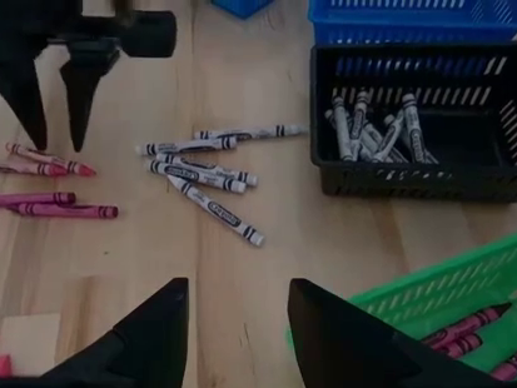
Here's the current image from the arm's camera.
**Question:** Give me the fingertip distance to the pink group seen at x=40, y=199. No need to be exact.
**Answer:** 10in

